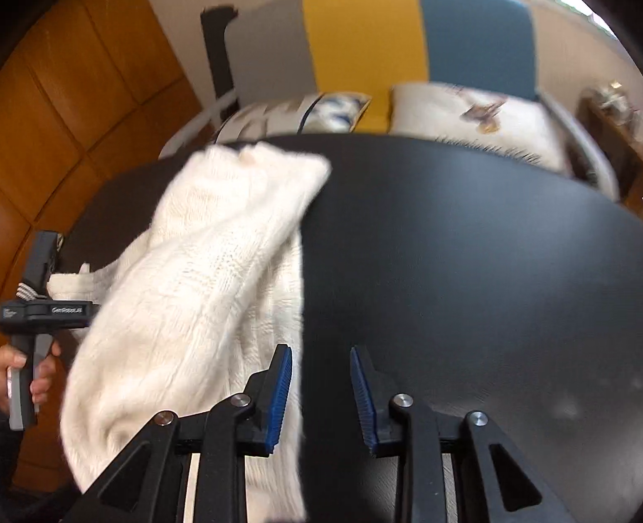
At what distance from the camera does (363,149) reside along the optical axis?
323 millimetres

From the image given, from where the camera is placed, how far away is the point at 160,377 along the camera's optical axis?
11.5 cm

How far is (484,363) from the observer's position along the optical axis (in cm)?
14.7

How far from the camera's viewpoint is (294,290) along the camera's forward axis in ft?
0.680

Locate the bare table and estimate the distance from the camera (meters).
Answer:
[470,251], 0.202 meters

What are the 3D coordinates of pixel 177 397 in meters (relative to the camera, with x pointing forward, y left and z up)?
(0.114, 0.083, -0.076)

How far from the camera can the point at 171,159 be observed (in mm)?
508

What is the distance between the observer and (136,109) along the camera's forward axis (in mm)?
842

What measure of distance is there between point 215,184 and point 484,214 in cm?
27.4

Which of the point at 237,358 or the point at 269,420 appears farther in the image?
the point at 237,358

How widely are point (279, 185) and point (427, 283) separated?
0.157 meters

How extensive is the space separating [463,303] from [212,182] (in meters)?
0.257

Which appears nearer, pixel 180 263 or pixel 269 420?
pixel 269 420

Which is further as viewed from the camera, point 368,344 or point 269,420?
point 368,344

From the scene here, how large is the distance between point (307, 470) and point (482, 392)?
13.5cm

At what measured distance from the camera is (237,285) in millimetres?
162

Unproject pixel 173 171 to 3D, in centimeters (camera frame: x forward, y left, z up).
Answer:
(45.3, 30.9, 19.6)

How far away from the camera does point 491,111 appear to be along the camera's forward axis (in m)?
0.455

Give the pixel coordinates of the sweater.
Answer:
[192, 292]
